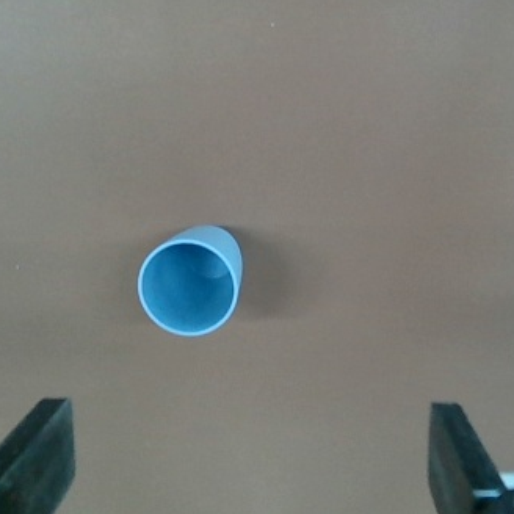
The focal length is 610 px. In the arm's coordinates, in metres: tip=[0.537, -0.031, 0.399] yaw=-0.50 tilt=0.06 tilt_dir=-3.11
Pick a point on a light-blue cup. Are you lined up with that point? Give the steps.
Light-blue cup: pixel (190, 276)
Where the gripper would land: (305, 197)
Error right in the picture: about -0.104 m
Error up in the picture: about -0.068 m
Picture right, in the arm's axes = (cos(yaw), sin(yaw)) = (cos(-0.50), sin(-0.50)) = (0.878, -0.479)
Picture up, in the arm's axes = (-sin(yaw), cos(yaw)) = (0.479, 0.878)
Move = error right * picture right + error up * picture up = -0.104 * (0.878, -0.479) + (-0.068) * (0.479, 0.878) = (-0.124, -0.010) m
Target = tip + move = (0.537, -0.031) + (-0.124, -0.010) = (0.413, -0.041) m
Distance to move = sqrt((-0.124)^2 + (-0.010)^2) = 0.124 m
Lined up (within 0.02 m)? 0.124 >= 0.02, so no
